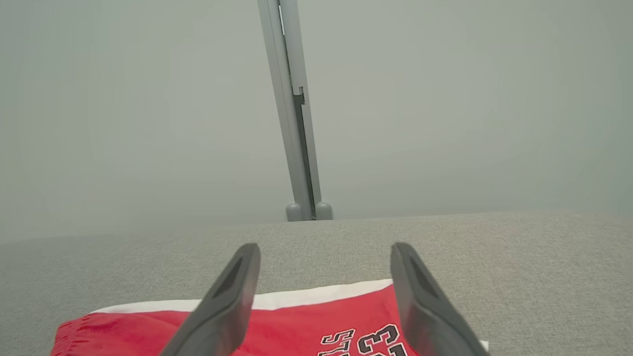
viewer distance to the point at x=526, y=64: 24.2 inches
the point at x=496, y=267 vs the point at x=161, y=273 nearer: the point at x=496, y=267
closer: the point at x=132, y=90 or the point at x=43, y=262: the point at x=43, y=262
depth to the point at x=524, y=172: 27.2 inches
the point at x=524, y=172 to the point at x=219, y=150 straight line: 26.4 inches
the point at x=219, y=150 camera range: 30.2 inches
